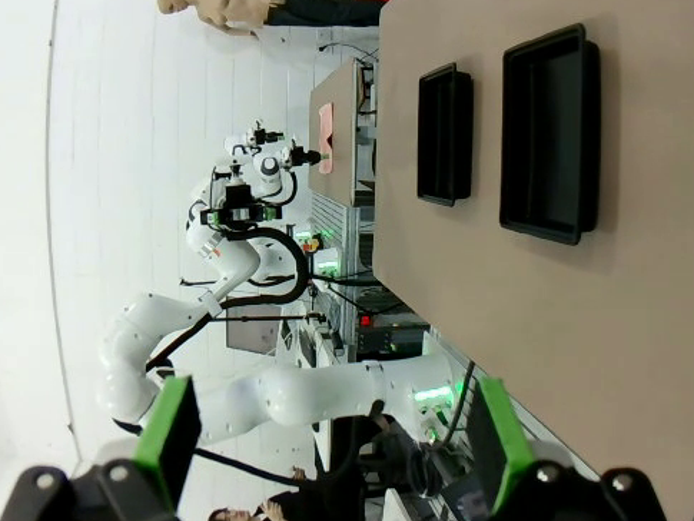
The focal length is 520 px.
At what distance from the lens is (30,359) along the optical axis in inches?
118.93

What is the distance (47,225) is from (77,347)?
2.798ft

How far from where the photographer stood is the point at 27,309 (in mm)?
2982

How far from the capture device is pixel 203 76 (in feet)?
10.510

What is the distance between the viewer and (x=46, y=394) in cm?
308.6

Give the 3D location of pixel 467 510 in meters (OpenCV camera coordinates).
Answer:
(0.189, 0.388, 0.719)

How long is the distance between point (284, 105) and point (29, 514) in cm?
353.5

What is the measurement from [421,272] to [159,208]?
275.7cm

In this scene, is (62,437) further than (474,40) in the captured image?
Yes

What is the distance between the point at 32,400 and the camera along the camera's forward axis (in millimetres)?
3049

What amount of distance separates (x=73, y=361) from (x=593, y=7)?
3586 millimetres

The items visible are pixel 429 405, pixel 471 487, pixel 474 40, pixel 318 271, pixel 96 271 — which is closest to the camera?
pixel 474 40

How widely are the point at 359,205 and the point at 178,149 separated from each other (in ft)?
5.646

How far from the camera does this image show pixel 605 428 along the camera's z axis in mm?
397

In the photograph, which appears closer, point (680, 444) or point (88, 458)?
point (680, 444)

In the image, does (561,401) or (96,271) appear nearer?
(561,401)

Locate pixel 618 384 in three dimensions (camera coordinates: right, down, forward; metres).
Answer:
(0.231, 0.106, 0.386)

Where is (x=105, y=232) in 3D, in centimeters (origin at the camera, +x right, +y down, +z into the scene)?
(-159.1, -17.7, 312.1)

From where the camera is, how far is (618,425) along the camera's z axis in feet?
1.246

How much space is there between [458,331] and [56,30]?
11.090 ft

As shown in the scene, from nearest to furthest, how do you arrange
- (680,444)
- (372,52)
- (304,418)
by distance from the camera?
(680,444) → (304,418) → (372,52)

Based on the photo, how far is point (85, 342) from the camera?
10.356 ft

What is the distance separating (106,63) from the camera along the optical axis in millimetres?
2964
